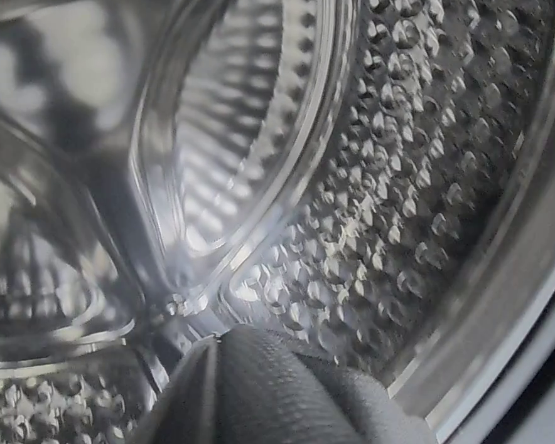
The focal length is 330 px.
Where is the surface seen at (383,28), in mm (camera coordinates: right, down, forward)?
(95, -159, 244)

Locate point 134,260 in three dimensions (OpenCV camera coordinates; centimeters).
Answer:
(-11.0, 3.3, 23.9)

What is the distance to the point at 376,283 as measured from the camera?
0.278m

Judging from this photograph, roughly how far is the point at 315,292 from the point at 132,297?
0.535 feet

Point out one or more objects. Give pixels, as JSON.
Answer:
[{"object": "steel drum", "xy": [33, 63]}]

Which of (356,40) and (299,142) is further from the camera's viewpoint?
(299,142)

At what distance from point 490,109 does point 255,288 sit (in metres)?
0.253

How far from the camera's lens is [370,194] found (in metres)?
0.292

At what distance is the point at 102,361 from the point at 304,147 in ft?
0.932

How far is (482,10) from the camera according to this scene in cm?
18.1

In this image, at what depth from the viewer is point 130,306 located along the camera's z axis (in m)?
0.272

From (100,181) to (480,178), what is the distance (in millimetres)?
265

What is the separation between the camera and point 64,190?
0.552 feet

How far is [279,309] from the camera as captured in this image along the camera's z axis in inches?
12.07

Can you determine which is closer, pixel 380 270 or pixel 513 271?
pixel 513 271

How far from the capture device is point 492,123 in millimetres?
212

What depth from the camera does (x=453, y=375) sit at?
0.152m

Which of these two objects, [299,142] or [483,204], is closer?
[483,204]
